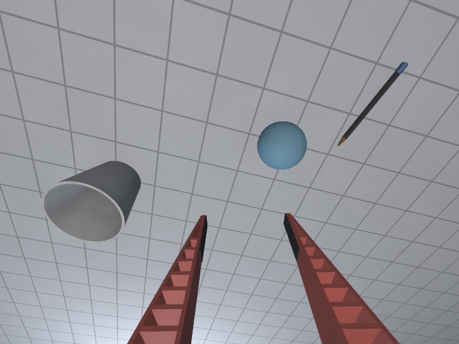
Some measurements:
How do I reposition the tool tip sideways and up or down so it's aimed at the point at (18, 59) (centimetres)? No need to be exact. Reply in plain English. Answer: The end effector points straight at the point at (18, 59) after shifting 25 cm left and 13 cm up.
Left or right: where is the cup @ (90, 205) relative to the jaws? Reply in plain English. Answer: To line up with the cup @ (90, 205), the gripper must shift left.
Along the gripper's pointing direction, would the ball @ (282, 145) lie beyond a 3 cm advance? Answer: Yes.
